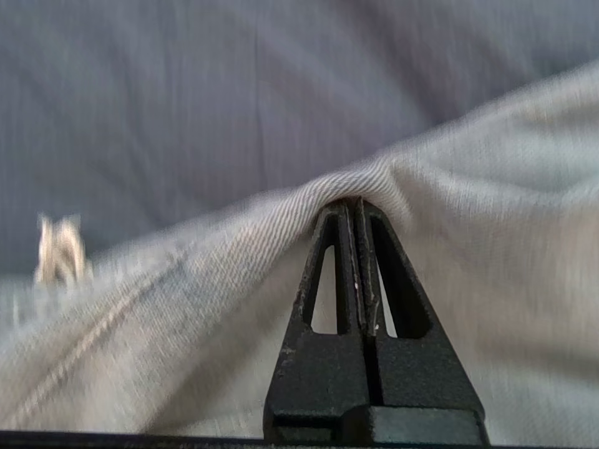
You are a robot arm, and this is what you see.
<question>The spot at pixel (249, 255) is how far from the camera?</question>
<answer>5 in</answer>
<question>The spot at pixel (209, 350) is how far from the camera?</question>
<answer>6 in</answer>
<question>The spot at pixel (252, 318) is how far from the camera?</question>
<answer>6 in</answer>
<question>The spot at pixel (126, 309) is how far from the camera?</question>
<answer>6 in</answer>
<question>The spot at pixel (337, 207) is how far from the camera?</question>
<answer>5 in</answer>
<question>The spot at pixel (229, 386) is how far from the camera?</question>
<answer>6 in</answer>
